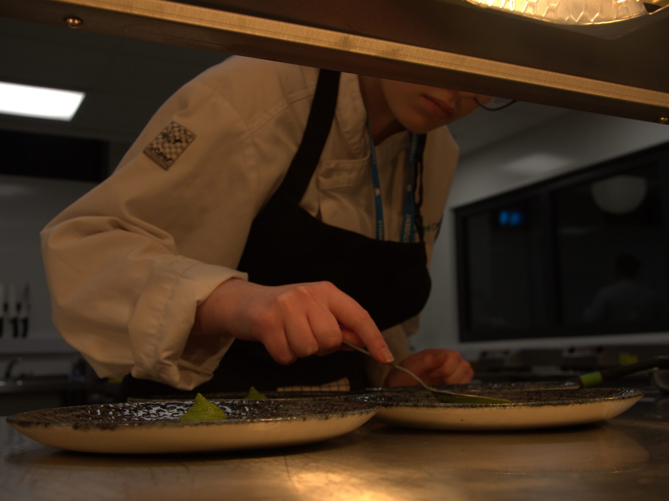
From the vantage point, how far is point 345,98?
3.45ft

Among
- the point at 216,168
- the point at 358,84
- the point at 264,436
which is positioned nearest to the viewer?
the point at 264,436

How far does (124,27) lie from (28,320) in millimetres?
5247

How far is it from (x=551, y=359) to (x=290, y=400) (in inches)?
165

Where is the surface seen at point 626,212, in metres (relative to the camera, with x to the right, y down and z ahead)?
(2.27, -0.29, 4.70)

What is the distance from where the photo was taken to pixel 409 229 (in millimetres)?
1233

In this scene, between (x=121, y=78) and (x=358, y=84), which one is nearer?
(x=358, y=84)

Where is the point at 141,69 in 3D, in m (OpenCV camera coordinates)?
(-1.25, -1.17, 3.97)

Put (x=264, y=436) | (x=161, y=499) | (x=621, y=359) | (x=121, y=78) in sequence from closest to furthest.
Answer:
(x=161, y=499) < (x=264, y=436) < (x=621, y=359) < (x=121, y=78)

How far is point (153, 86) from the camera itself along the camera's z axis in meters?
4.21

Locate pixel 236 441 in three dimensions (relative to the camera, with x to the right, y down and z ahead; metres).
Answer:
(-0.07, 0.13, 0.42)

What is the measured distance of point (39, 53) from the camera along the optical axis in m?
3.75

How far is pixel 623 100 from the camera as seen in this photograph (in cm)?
69

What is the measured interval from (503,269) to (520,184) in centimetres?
106

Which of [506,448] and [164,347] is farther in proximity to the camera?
[164,347]

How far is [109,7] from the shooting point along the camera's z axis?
0.48 m

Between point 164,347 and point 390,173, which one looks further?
point 390,173

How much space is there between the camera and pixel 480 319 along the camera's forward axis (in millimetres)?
5818

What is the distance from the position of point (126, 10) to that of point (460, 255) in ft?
18.4

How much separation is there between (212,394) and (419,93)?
585mm

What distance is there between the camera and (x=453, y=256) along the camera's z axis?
5931mm

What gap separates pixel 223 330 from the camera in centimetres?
69

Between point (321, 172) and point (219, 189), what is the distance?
0.21m
